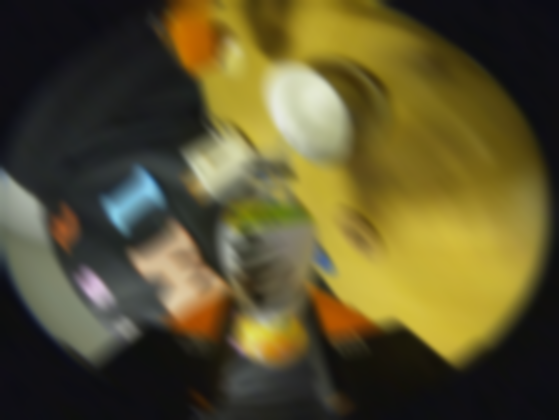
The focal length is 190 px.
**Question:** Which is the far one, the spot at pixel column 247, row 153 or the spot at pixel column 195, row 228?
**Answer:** The spot at pixel column 195, row 228

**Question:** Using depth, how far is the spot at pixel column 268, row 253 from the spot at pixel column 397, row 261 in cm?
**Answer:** 26.5 cm

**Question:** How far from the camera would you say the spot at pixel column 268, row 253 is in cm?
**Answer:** 8.8 cm

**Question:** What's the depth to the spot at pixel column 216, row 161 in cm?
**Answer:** 42.3 cm

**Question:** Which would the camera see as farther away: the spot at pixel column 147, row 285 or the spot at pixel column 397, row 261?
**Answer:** The spot at pixel column 147, row 285

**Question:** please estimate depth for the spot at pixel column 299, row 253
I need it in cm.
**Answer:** 9.4 cm

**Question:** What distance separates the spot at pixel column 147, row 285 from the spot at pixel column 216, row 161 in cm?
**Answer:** 63.6 cm

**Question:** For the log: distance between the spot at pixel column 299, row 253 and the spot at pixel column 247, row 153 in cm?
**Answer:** 40.3 cm

